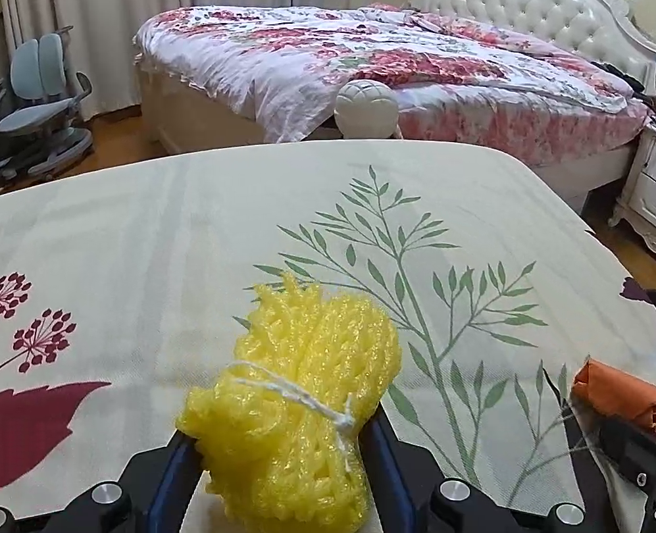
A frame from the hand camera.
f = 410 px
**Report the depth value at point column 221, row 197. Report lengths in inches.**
Point column 221, row 197 sits about 10.9 inches away.

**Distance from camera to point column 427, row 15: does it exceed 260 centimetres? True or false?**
false

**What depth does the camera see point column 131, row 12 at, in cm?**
Roughly 202.3 centimetres from the viewpoint.

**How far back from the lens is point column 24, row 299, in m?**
I'd say 0.192 metres.

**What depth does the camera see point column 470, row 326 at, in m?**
Its depth is about 0.192 metres.

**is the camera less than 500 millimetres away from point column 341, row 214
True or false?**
true

